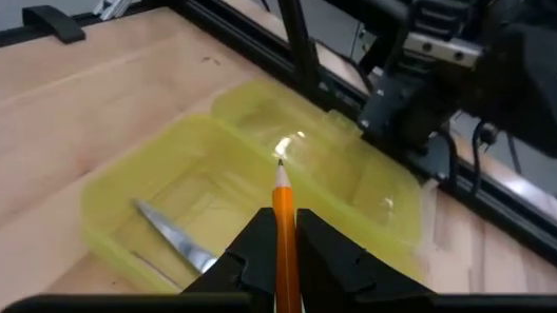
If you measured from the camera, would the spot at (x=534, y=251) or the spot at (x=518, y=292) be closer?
the spot at (x=518, y=292)
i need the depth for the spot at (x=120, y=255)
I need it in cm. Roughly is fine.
19 cm
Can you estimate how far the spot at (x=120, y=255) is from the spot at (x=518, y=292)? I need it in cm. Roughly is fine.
38 cm
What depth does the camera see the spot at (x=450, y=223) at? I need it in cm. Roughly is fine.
39 cm
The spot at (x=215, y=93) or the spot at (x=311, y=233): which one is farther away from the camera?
the spot at (x=215, y=93)
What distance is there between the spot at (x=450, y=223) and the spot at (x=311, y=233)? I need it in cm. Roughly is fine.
36 cm
